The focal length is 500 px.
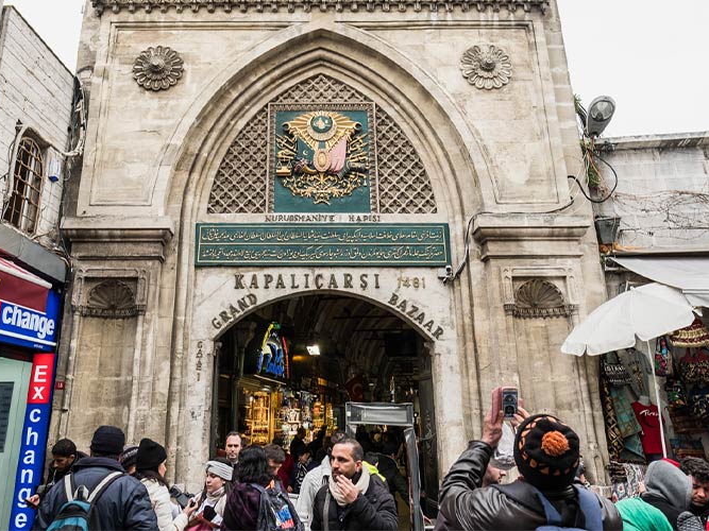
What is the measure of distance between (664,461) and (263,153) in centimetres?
661

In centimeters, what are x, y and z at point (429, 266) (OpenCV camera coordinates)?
(110, 1, 745)

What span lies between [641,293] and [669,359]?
58.0 inches

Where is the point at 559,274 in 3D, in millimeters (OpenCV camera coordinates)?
(2838, 126, 7117)

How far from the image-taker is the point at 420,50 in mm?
8177

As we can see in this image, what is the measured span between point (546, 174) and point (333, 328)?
7.08 metres

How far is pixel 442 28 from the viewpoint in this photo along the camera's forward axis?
27.2 feet

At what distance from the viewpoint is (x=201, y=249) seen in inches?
287

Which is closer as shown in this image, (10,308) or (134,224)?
(10,308)

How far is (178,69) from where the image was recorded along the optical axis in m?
7.75

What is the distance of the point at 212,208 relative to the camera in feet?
25.1

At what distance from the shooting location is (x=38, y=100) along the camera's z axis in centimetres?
674

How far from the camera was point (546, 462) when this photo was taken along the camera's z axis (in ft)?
5.33

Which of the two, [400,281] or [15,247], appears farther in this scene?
[400,281]

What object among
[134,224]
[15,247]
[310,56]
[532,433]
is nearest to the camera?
[532,433]

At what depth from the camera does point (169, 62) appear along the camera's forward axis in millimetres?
7778

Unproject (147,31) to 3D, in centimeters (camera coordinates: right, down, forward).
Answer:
(-338, -381, 799)

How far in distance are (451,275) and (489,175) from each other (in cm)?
162

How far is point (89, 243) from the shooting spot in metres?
6.89

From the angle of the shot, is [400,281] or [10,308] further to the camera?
[400,281]

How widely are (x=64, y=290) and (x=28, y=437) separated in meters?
1.93

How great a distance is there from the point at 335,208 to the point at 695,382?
5.38 meters

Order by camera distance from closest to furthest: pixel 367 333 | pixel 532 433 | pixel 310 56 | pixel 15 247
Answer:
1. pixel 532 433
2. pixel 15 247
3. pixel 310 56
4. pixel 367 333
